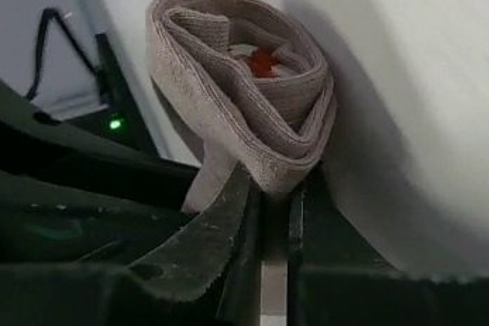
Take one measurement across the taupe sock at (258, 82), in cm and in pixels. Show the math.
Real span ≈ 3.8 cm
Edge pixels: (172, 104), (327, 65)
Apparent span = √((327 − 172)² + (104 − 65)²) = 160 px
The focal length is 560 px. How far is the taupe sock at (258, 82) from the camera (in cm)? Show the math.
Depth = focal length × real span / apparent span = 560 × 3.8 / 160 = 13.3 cm
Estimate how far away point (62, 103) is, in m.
0.732
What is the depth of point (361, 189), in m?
0.143
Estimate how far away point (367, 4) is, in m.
0.118
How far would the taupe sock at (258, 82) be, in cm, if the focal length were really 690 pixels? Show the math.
Depth = focal length × real span / apparent span = 690 × 3.8 / 160 = 16.4 cm
